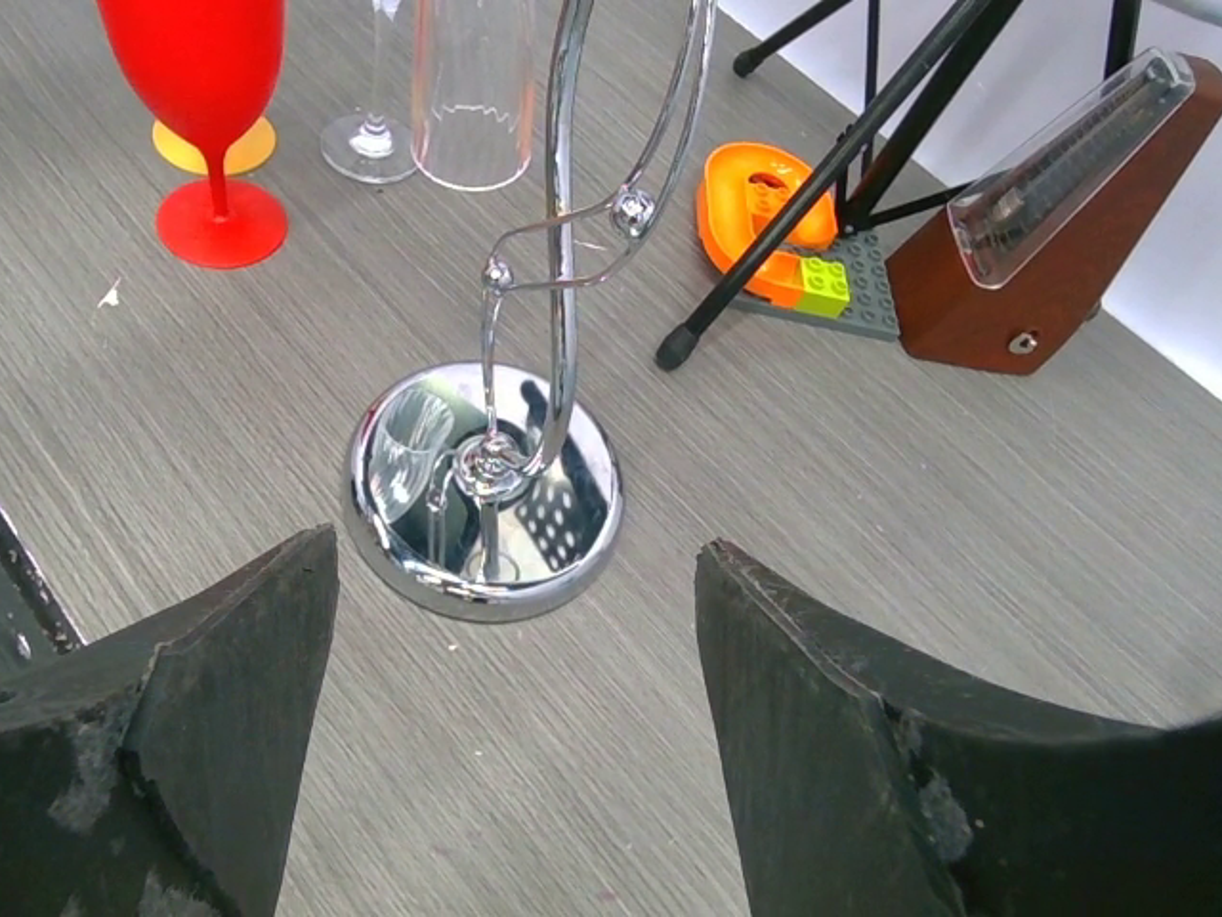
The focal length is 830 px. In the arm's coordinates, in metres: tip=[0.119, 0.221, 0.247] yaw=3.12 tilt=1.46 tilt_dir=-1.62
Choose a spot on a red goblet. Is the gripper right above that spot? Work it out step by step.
Red goblet: at (197, 48)
Where the gripper would land: (411, 806)
Gap right in the image ≈ -0.126 m
Gap up in the image ≈ 0.282 m
Image right, in the arm's axes = (cos(yaw), sin(yaw)) = (cos(3.12), sin(3.12)) = (-1.000, 0.022)
Image up, in the arm's axes = (-sin(yaw), cos(yaw)) = (-0.022, -1.000)
Move = gap right × image right + gap up × image up = -0.126 × (-1.000, 0.022) + 0.282 × (-0.022, -1.000) = (0.120, -0.285) m
Goal = tip + move = (0.119, 0.221) + (0.120, -0.285) = (0.239, -0.064) m
Distance to move = √(0.120² + (-0.285)²) = 0.309 m
Lined up (within 0.02 m)? 0.309 ≥ 0.02, so no
